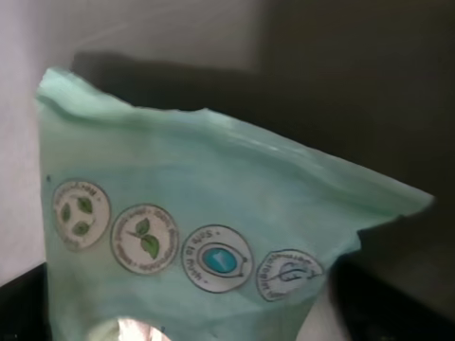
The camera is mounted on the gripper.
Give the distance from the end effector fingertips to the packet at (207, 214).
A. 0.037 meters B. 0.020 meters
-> A
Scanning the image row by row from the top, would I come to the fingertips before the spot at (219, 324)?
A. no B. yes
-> B
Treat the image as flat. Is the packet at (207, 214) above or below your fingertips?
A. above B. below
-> A
